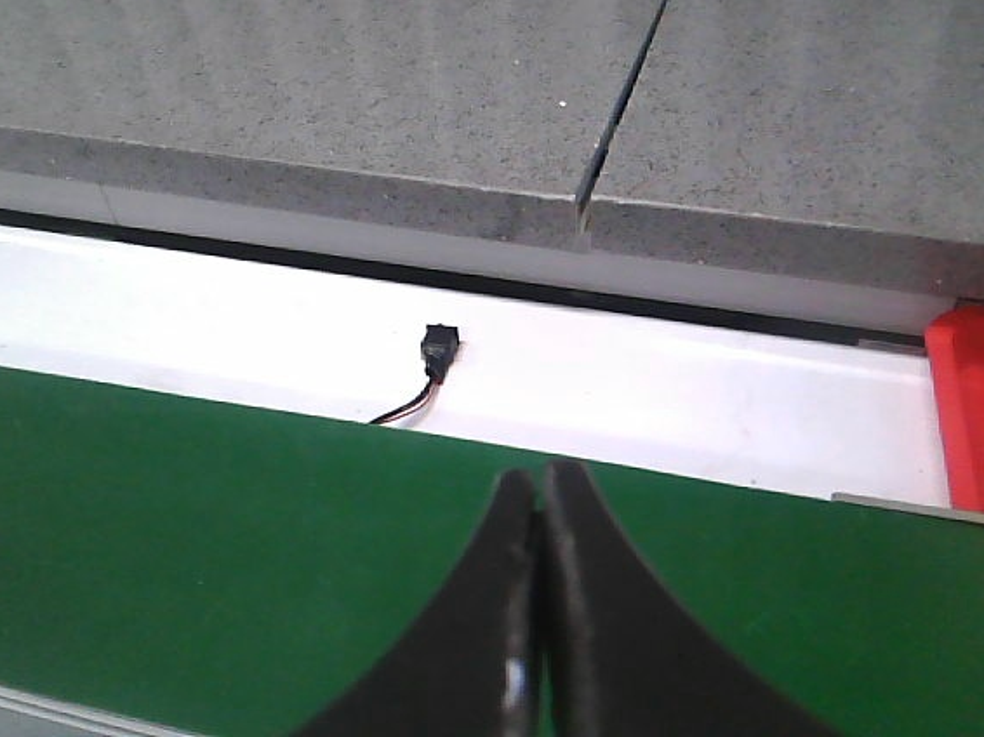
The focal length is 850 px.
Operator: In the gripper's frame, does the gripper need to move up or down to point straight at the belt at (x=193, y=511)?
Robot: Down
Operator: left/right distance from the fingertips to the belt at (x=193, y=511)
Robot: Left by 153 millimeters
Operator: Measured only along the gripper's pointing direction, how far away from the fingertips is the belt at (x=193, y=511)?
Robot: 221 millimeters
